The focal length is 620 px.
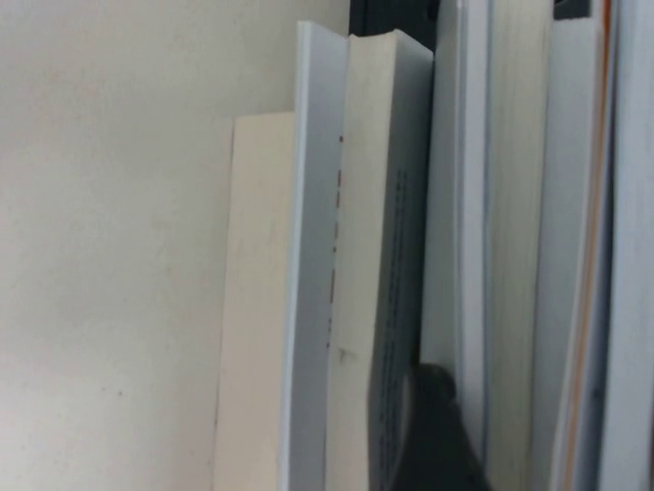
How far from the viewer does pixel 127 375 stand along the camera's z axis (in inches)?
7.14

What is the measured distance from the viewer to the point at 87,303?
0.554 ft

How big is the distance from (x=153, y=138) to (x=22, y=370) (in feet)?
0.245

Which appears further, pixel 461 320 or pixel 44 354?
pixel 44 354

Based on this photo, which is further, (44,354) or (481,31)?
(44,354)

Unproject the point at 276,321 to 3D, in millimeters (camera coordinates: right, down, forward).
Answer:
(-14, 21, 191)

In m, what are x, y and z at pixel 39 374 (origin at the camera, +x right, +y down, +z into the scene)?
(-0.072, 0.031, 0.158)

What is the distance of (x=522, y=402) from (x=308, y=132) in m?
0.087

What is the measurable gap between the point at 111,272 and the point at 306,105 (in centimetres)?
7.2

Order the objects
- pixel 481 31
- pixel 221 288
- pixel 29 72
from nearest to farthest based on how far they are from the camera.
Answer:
pixel 481 31
pixel 29 72
pixel 221 288

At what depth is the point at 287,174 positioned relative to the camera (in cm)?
19.2

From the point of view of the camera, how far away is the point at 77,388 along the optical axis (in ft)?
0.550

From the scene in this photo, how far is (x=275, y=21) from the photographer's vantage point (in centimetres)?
23.1

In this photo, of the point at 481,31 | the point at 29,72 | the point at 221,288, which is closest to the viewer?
the point at 481,31

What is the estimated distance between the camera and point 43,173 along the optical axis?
156mm

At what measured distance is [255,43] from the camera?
222mm

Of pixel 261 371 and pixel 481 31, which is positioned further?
pixel 261 371

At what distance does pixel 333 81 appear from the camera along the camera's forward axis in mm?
169

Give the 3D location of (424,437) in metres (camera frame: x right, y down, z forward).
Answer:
(0.014, 0.025, 0.084)

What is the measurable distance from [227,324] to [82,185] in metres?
0.068

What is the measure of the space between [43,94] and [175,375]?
0.092 meters

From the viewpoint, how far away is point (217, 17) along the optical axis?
0.676ft

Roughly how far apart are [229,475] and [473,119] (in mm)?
149
